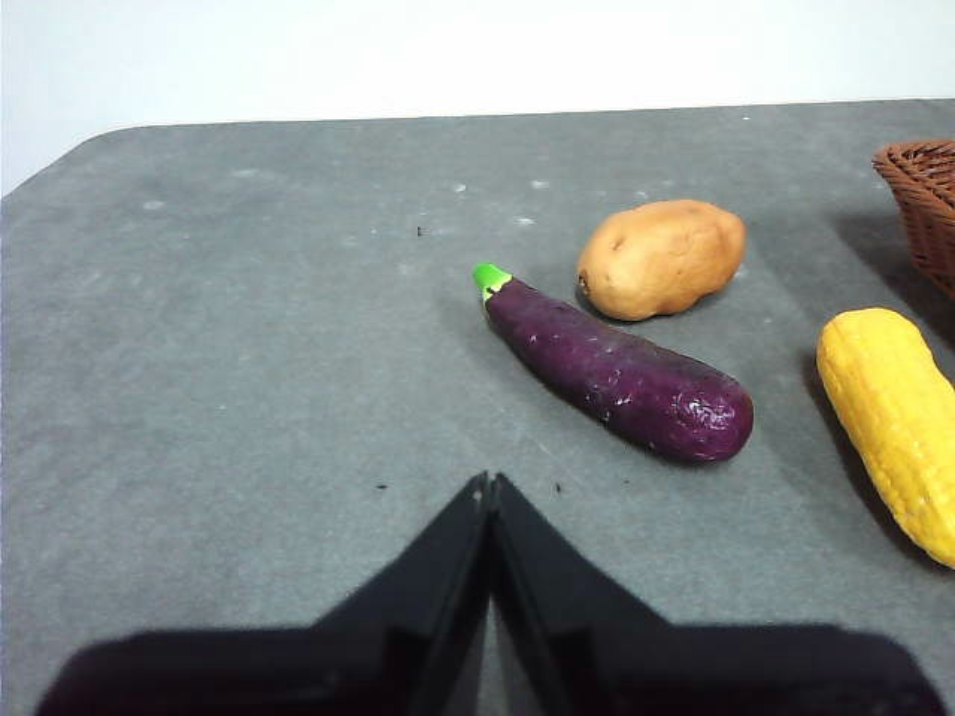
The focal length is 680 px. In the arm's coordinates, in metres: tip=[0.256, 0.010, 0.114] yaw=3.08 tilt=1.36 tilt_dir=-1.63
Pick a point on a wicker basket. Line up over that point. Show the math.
Wicker basket: at (916, 170)
Spot straight below the gripper: below the image
Offset right in the image ≈ 0.237 m
Offset up in the image ≈ 0.274 m
Image right, in the arm's axes = (cos(yaw), sin(yaw)) = (cos(3.08), sin(3.08)) = (-0.998, 0.062)
Image up, in the arm's axes = (-sin(yaw), cos(yaw)) = (-0.062, -0.998)
Move = offset right × image right + offset up × image up = 0.237 × (-0.998, 0.062) + 0.274 × (-0.062, -0.998) = (-0.254, -0.259) m
Target = tip + move = (0.256, 0.010) + (-0.254, -0.259) = (0.002, -0.249) m
Length of the move = √((-0.254)² + (-0.259)²) = 0.363 m
Lined up before the move (within 0.02 m)? 0.363 ≥ 0.02, so no
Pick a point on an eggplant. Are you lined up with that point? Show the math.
Eggplant: at (654, 396)
Spot straight below the gripper: below the image
Offset right in the image ≈ 0.066 m
Offset up in the image ≈ 0.121 m
Image right, in the arm's axes = (cos(yaw), sin(yaw)) = (cos(3.08), sin(3.08)) = (-0.998, 0.062)
Image up, in the arm's axes = (-sin(yaw), cos(yaw)) = (-0.062, -0.998)
Move = offset right × image right + offset up × image up = 0.066 × (-0.998, 0.062) + 0.121 × (-0.062, -0.998) = (-0.073, -0.117) m
Target = tip + move = (0.256, 0.010) + (-0.073, -0.117) = (0.183, -0.107) m
Length of the move = √((-0.073)² + (-0.117)²) = 0.138 m
Lined up (within 0.02 m)? 0.138 ≥ 0.02, so no
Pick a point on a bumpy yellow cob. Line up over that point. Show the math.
Bumpy yellow cob: at (890, 394)
Spot straight below the gripper: below the image
Offset right in the image ≈ 0.156 m
Offset up in the image ≈ 0.118 m
Image right, in the arm's axes = (cos(yaw), sin(yaw)) = (cos(3.08), sin(3.08)) = (-0.998, 0.062)
Image up, in the arm's axes = (-sin(yaw), cos(yaw)) = (-0.062, -0.998)
Move = offset right × image right + offset up × image up = 0.156 × (-0.998, 0.062) + 0.118 × (-0.062, -0.998) = (-0.163, -0.108) m
Target = tip + move = (0.256, 0.010) + (-0.163, -0.108) = (0.093, -0.098) m
Length of the move = √((-0.163)² + (-0.108)²) = 0.196 m
Lined up before the move (within 0.02 m)? 0.196 ≥ 0.02, so no
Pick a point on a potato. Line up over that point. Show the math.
Potato: at (654, 257)
Spot straight below the gripper: below the image
Offset right in the image ≈ 0.085 m
Offset up in the image ≈ 0.225 m
Image right, in the arm's axes = (cos(yaw), sin(yaw)) = (cos(3.08), sin(3.08)) = (-0.998, 0.062)
Image up, in the arm's axes = (-sin(yaw), cos(yaw)) = (-0.062, -0.998)
Move = offset right × image right + offset up × image up = 0.085 × (-0.998, 0.062) + 0.225 × (-0.062, -0.998) = (-0.099, -0.219) m
Target = tip + move = (0.256, 0.010) + (-0.099, -0.219) = (0.157, -0.209) m
Length of the move = √((-0.099)² + (-0.219)²) = 0.240 m
Lined up before the move (within 0.02 m)? 0.240 ≥ 0.02, so no
